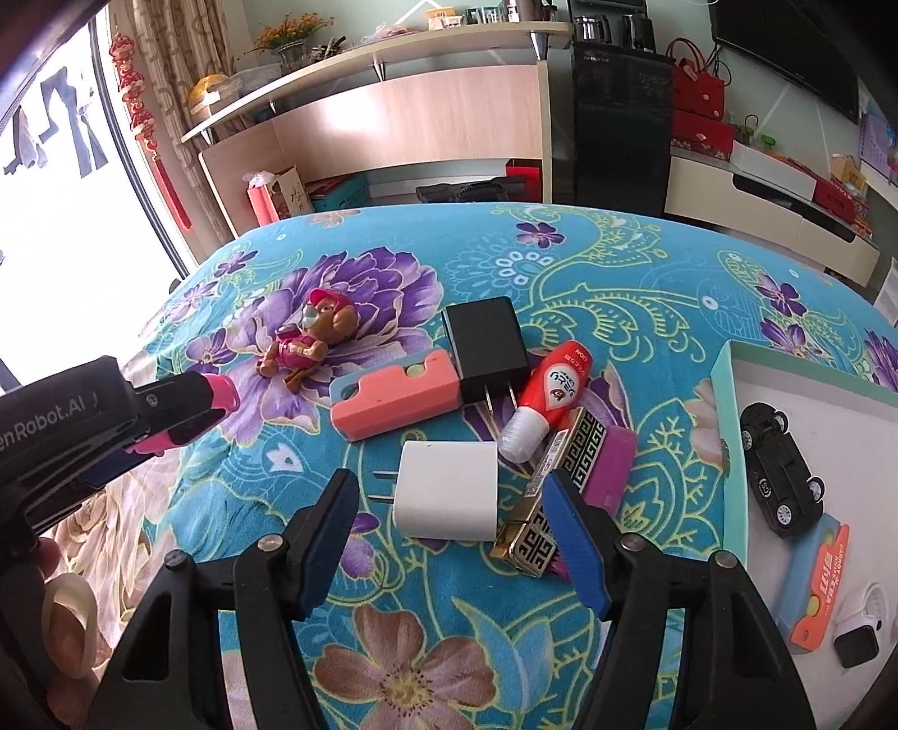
**Question:** Along the camera axes (x right, y up, z backward), how far is the toy dog from the camera in each direction? Give signed values in inches.
**Answer:** [-3.5, 1.1, -8.2]

**Question:** What is the camera-relative position of the red-and-white tube, in inches, with the axes x right, y up, z backward?
**Answer:** [1.9, -0.3, -6.4]

**Question:** In inches, what is the displacement from the camera's optical center to the gold patterned lighter? Use the axes x right, y up, z backward.
**Answer:** [1.4, -2.4, -4.8]

